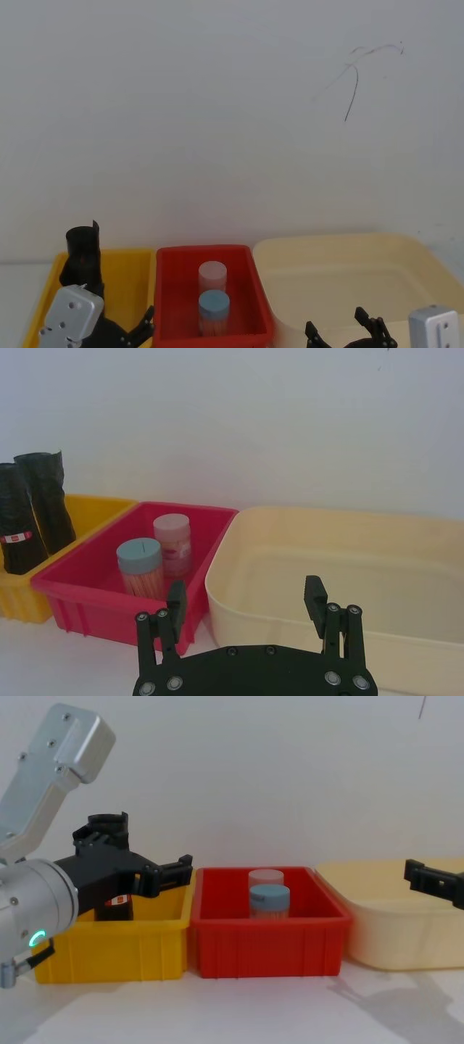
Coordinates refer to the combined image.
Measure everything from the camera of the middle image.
**Question:** In terms of distance to the camera, which is greater: the plain black roll at x=44, y=503 or the spot at pixel x=389, y=647? Tell me briefly.
**Answer:** The plain black roll at x=44, y=503 is more distant.

**Question:** the depth at the spot at pixel x=127, y=672? Answer in mm. Tell me briefly.
**Answer:** The camera is 280 mm from the spot at pixel x=127, y=672.

**Question:** Along the viewing direction, how far away is the spot at pixel x=237, y=382? Answer in mm. Tell me briefly.
**Answer:** Roughly 460 mm.

**Question:** Judge whether the spot at pixel x=221, y=606 lies more than 200 mm away from the camera.
**Answer:** yep

**Question:** So how far away from us is the spot at pixel x=283, y=642 in this picture? Answer in mm. Tell me briefly.
**Answer:** That's 241 mm.

**Question:** How far is the spot at pixel x=275, y=396 from where the picture was taken? Answer in mm. Tell me briefly.
**Answer:** It's roughly 458 mm from the lens.

**Question:** From the viewpoint of this shot, is the spot at pixel x=207, y=656 under 67 mm away?
**Answer:** nope

